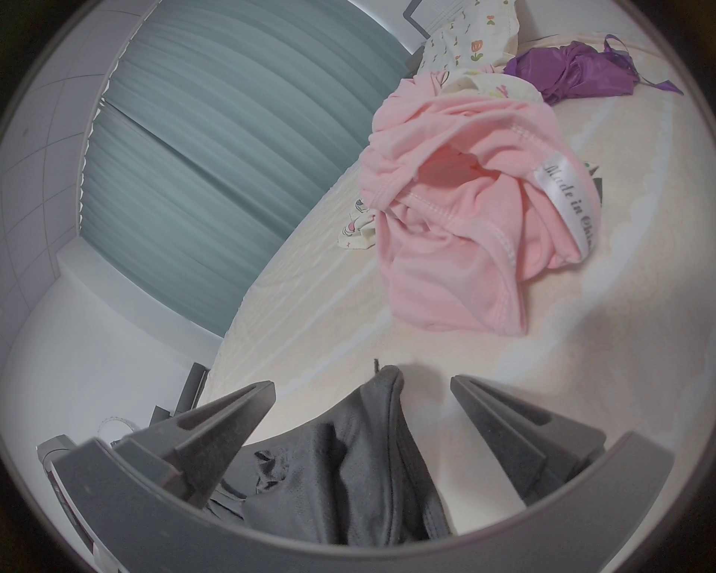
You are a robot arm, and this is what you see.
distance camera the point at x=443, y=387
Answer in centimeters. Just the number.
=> 9.0
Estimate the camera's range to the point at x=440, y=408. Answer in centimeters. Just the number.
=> 8.4
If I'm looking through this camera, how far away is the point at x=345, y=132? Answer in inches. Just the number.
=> 42.6
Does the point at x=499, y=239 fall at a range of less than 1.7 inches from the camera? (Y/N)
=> N
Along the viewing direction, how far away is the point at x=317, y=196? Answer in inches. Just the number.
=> 52.3
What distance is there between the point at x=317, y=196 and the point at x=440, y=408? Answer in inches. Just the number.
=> 58.3
